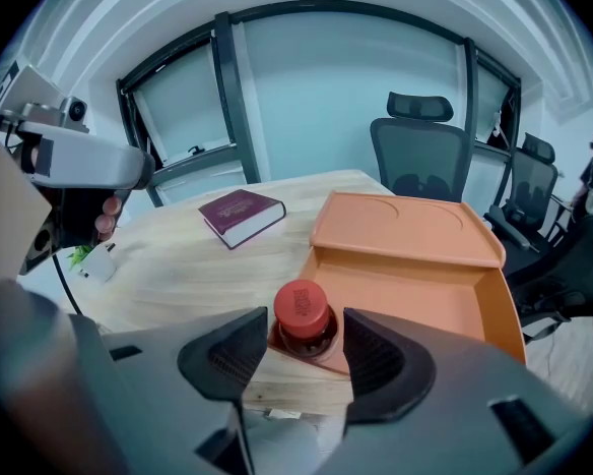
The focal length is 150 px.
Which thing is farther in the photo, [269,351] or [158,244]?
[158,244]

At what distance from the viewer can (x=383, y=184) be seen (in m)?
0.655

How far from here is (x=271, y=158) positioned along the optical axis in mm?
962

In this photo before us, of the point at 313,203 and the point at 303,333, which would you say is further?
the point at 313,203

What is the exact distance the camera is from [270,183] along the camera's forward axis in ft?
2.133

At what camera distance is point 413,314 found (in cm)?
14.4

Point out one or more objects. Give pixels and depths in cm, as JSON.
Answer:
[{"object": "red cap", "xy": [304, 309], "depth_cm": 7.6}]

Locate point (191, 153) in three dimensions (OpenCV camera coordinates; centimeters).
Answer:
(-83.5, -66.0, 98.9)

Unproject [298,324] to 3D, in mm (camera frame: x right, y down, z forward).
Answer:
(1, 43, 71)

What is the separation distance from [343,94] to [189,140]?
115.5cm

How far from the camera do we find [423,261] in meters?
0.142

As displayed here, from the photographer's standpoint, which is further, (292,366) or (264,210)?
(264,210)

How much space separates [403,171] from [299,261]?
0.706m

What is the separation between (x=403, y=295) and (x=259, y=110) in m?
1.117

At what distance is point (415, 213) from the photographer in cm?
19.2

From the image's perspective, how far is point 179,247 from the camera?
13.71 inches

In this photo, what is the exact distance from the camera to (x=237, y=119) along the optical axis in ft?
2.392

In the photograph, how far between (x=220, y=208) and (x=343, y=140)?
0.894 m
